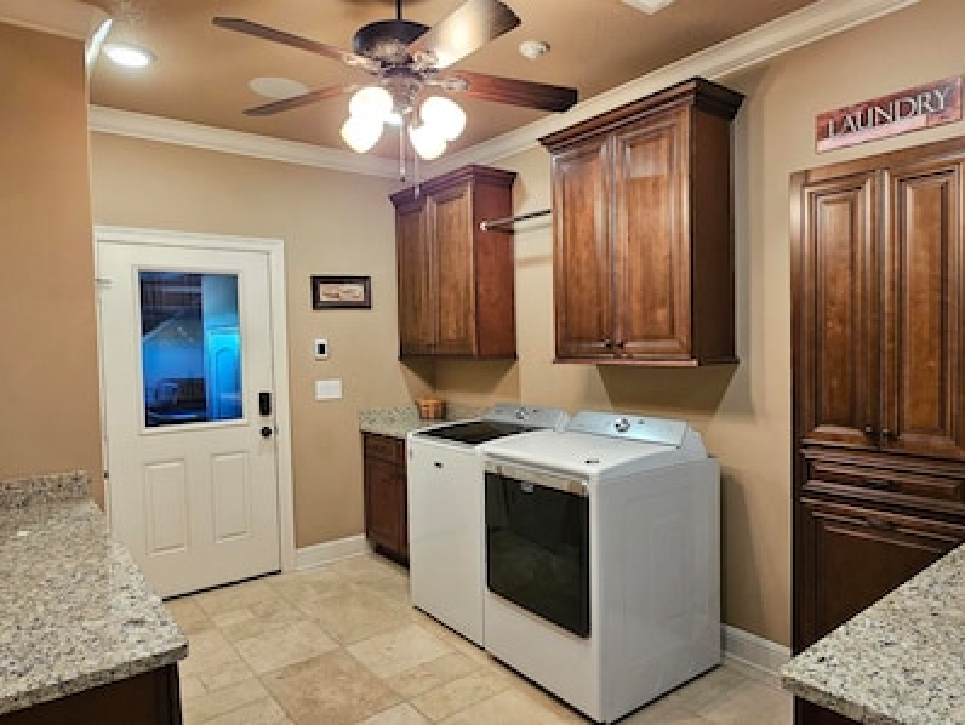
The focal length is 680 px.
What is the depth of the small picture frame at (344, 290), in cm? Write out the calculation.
Endpoints: (311, 293), (371, 293)
Real span ≈ 37.8 cm
Span in the image = 371 - 311 = 60 px
Depth = focal length * real span / span in the image = 680 * 37.8 / 60 = 428.4 cm
